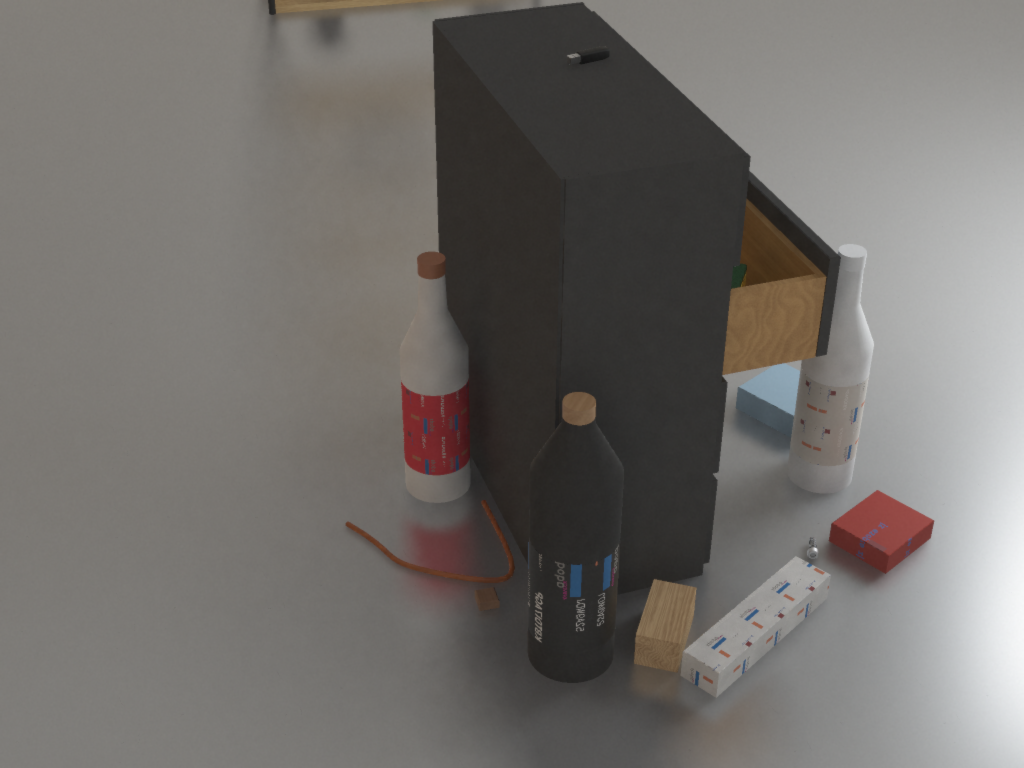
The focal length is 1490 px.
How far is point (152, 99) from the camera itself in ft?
8.753

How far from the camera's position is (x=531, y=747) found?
1.416m

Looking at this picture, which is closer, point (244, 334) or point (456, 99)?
point (456, 99)

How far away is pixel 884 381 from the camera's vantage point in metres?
1.930

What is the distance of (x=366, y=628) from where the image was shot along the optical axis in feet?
5.081

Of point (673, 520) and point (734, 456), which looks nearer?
point (673, 520)

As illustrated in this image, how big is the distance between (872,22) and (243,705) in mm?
2100

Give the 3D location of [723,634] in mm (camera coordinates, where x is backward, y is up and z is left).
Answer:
(-1493, -251, -212)

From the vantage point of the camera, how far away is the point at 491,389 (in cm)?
164.7

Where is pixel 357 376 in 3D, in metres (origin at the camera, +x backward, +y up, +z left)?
(-1.936, 0.010, 0.200)

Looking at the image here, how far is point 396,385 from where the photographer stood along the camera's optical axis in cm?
191.9

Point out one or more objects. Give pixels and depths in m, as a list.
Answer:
- box (754, 626): 1.503 m

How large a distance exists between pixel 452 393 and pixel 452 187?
8.98 inches

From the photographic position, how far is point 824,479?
1.726 m

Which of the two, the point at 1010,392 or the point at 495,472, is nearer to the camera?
the point at 495,472

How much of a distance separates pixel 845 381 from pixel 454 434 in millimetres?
438

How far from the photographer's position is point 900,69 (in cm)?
279.3

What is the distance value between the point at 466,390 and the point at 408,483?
0.477 ft
